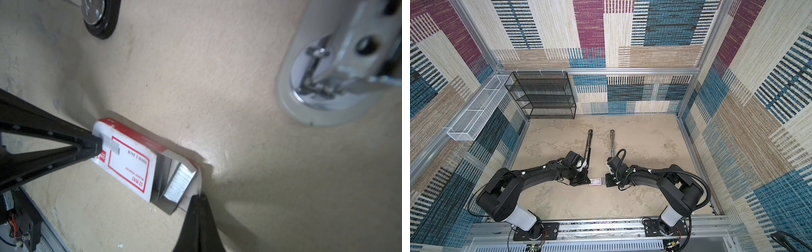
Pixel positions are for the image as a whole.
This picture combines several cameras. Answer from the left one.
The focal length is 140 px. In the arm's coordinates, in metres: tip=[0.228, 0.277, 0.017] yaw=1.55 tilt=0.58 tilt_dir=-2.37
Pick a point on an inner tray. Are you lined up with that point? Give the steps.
Inner tray: pixel (170, 207)
Going straight down, the gripper lands at: (200, 200)
Error right in the image ~ -0.019 m
Error up in the image ~ -0.004 m
Image right, in the arm's axes = (cos(yaw), sin(yaw)) = (cos(1.55), sin(1.55)) = (0.021, 1.000)
Image up, in the arm's axes = (-sin(yaw), cos(yaw)) = (-1.000, 0.021)
Move = error right * image right + error up * image up = -0.019 * (0.021, 1.000) + (-0.004) * (-1.000, 0.021) = (0.004, -0.019) m
Target = tip + move = (0.228, 0.277) + (0.004, -0.019) = (0.232, 0.258) m
Length of the move = sqrt(0.004**2 + (-0.019)**2) = 0.019 m
Lined up (within 0.02 m)? 0.019 < 0.02, so yes
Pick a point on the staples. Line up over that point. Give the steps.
Staples: pixel (179, 183)
Going straight down, the gripper lands at: (200, 200)
Error right in the image ~ -0.011 m
Error up in the image ~ 0.013 m
Image right, in the arm's axes = (cos(yaw), sin(yaw)) = (cos(1.55), sin(1.55)) = (0.021, 1.000)
Image up, in the arm's axes = (-sin(yaw), cos(yaw)) = (-1.000, 0.021)
Move = error right * image right + error up * image up = -0.011 * (0.021, 1.000) + 0.013 * (-1.000, 0.021) = (-0.013, -0.011) m
Target = tip + move = (0.228, 0.277) + (-0.013, -0.011) = (0.215, 0.266) m
Length of the move = sqrt((-0.013)**2 + (-0.011)**2) = 0.017 m
Already lined up (within 0.02 m)? 0.017 < 0.02, so yes
